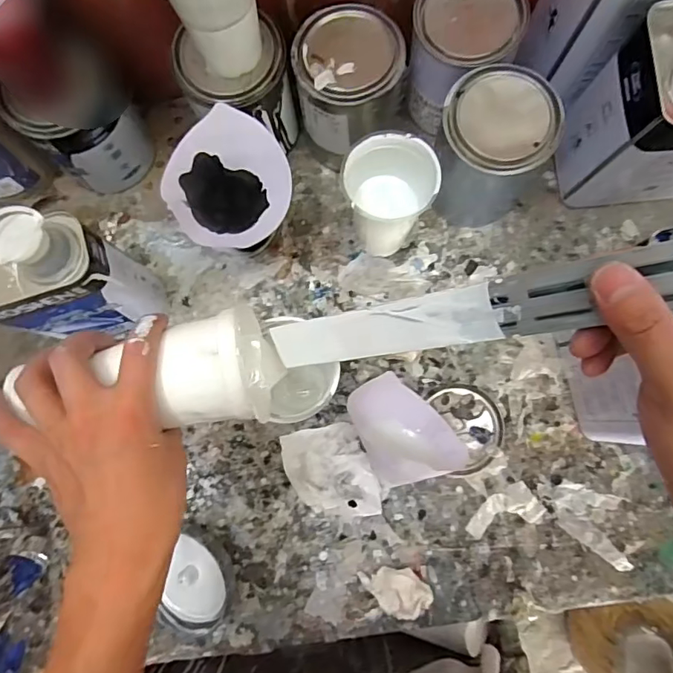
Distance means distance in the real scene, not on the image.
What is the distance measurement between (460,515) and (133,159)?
1.740 feet

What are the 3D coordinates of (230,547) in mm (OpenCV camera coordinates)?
(-108, 216, 519)

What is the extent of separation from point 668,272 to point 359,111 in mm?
374

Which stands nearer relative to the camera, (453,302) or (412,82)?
(453,302)

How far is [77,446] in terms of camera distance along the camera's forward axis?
0.285 meters

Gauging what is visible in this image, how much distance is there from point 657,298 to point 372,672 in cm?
54.8

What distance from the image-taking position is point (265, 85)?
47.0 centimetres

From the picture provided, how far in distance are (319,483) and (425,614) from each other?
0.167 m

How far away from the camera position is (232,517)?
52.7 centimetres

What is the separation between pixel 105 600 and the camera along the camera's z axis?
270 mm

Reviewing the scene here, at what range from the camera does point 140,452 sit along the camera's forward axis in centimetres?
29.5

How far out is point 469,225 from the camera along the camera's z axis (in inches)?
22.49

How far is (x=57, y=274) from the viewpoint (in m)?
0.398

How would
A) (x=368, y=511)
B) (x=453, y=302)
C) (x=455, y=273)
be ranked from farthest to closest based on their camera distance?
1. (x=455, y=273)
2. (x=368, y=511)
3. (x=453, y=302)

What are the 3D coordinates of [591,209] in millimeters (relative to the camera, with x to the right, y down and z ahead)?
(291, -145, 578)

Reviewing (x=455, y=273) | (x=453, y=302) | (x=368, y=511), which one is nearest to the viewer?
(x=453, y=302)

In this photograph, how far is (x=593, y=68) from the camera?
1.600ft

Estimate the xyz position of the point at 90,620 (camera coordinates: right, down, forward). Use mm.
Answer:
(-129, 149, 267)

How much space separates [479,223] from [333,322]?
1.053 feet

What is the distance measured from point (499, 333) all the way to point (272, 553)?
372 mm

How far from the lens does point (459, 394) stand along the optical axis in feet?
1.754

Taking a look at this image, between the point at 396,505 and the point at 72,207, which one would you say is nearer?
the point at 396,505

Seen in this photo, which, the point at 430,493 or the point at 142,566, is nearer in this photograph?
the point at 142,566
